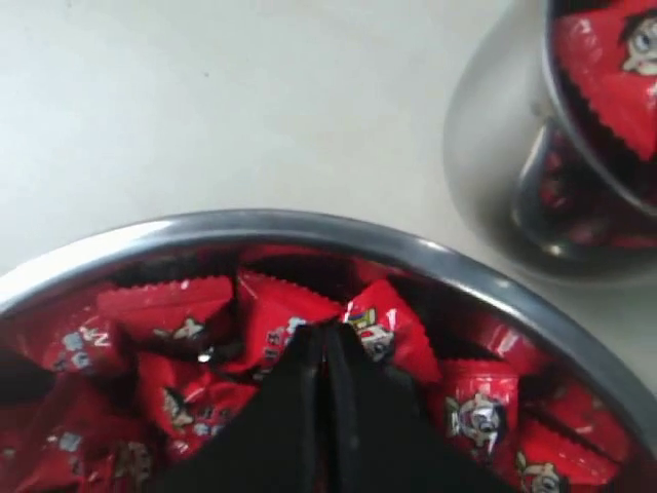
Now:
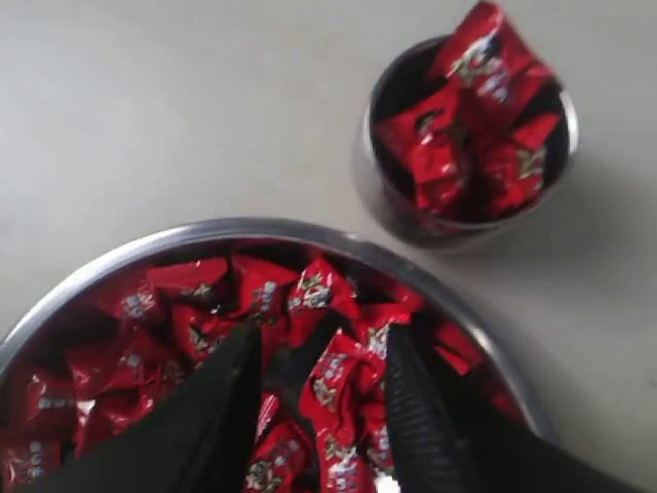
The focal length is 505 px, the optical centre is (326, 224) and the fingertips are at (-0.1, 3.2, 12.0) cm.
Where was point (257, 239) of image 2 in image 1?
[282, 247]
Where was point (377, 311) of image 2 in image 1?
[464, 373]
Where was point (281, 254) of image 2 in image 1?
[317, 274]
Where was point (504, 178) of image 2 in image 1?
out of view
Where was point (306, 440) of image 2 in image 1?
out of view
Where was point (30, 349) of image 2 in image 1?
out of view
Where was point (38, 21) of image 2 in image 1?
out of view
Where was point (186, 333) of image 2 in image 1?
[159, 398]
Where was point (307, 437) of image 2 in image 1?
out of view
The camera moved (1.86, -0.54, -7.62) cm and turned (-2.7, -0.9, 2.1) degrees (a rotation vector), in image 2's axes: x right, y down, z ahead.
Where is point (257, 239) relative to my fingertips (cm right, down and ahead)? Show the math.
Match in image 1: (282, 247)
Lens distortion: small
Corrected for the turn = (282, 247) rotated by (2.7, 0.9, -2.1) degrees = (290, 225)
Parallax in x = 290 − 257 = 33 px
Pixels from centre = 290 − 326 = -36 px
Depth = (focal length × move right − pixels from centre × move ahead) / parallax = (505 × 1.86 − (-36) × (-7.62)) / 33 = (939.3 − 274.32) / 33 = 664.98 / 33 = 20.2 cm
Right of the camera = (x − centre x) × depth / focal length = (257 − 326) × 20.2 / 505 = -2.8 cm
Down from the camera = (y − centre y) × depth / focal length = (239 − 224) × 20.2 / 505 = 0.6 cm
From the fingertips = (right, down, depth) − fingertips = (-2.8, 0.6, 20.2) − (-0.1, 3.2, 12.0) = (-2.7, -2.6, 8.2) cm
Between the fingers? no
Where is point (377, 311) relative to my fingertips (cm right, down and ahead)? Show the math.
Match in image 1: (464, 373)
Lens distortion: small
Corrected for the turn = (464, 373) rotated by (2.7, 0.9, -2.1) degrees = (476, 343)
Parallax in x = 476 − 377 = 99 px
Pixels from centre = 476 − 326 = 150 px
Depth = (focal length × move right − pixels from centre × move ahead) / parallax = (505 × 1.86 − 150 × (-7.62)) / 99 = (939.3 − (-1143)) / 99 = 2082.3 / 99 = 21.0 cm
Right of the camera = (x − centre x) × depth / focal length = (377 − 326) × 21.0 / 505 = 2.1 cm
Down from the camera = (y − centre y) × depth / focal length = (311 − 224) × 21.0 / 505 = 3.6 cm
From the fingertips = (right, down, depth) − fingertips = (2.1, 3.6, 21.0) − (-0.1, 3.2, 12.0) = (2.2, 0.4, 9.0) cm
Between the fingers? no
